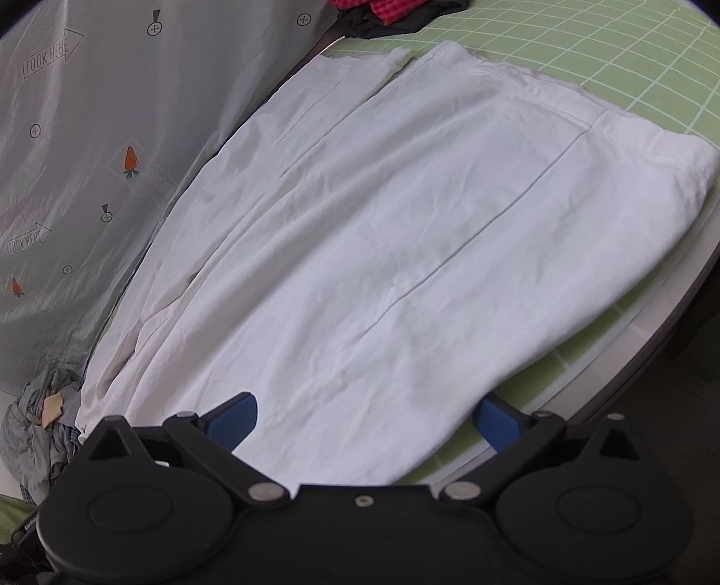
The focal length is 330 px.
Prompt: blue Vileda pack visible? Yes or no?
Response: No.

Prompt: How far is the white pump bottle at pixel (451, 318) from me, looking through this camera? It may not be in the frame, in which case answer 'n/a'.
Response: n/a

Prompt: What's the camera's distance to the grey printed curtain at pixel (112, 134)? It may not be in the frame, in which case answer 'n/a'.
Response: 0.41 m.

